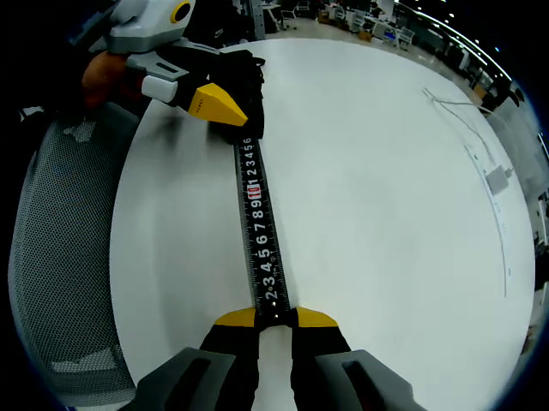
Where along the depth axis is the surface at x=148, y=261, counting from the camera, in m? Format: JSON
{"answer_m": 0.137}
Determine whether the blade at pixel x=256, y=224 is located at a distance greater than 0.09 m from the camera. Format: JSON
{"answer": true}
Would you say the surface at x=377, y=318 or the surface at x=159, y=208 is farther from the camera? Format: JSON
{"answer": "surface at x=159, y=208"}
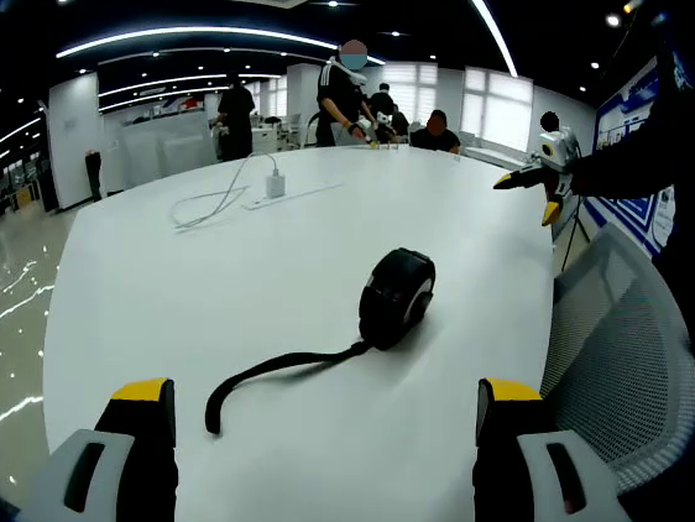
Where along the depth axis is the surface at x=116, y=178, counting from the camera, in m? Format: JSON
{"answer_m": 0.702}
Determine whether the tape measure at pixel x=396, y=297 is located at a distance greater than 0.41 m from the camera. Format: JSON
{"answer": false}
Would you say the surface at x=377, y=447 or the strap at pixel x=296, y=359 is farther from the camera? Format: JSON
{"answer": "strap at pixel x=296, y=359"}
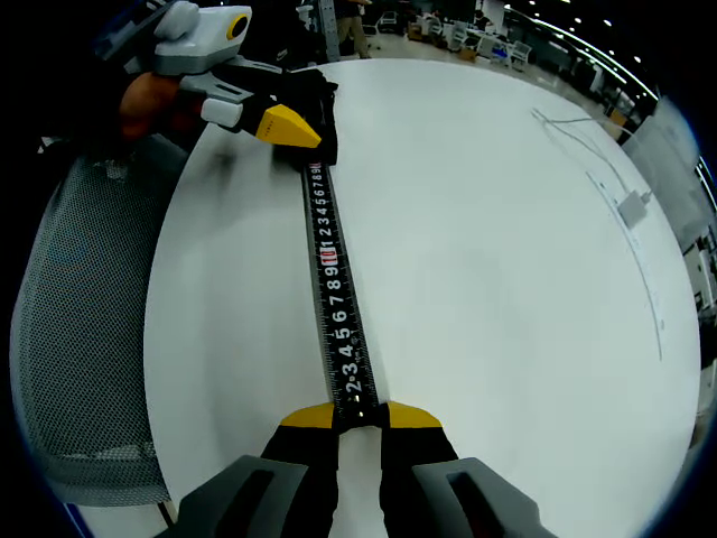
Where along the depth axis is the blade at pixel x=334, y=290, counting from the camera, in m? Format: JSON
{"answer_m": 0.126}
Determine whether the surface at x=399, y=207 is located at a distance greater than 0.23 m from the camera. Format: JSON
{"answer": false}
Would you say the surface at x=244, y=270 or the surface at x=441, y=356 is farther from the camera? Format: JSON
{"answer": "surface at x=244, y=270"}
